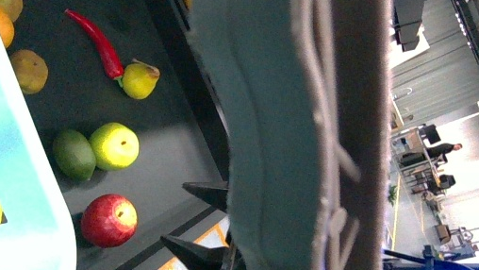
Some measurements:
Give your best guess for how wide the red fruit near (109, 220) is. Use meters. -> 0.079 meters
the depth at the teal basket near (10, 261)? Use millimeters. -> 220 millimeters
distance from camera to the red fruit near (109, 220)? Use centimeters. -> 54.8 centimeters
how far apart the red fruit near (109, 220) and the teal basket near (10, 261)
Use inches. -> 13.2 inches
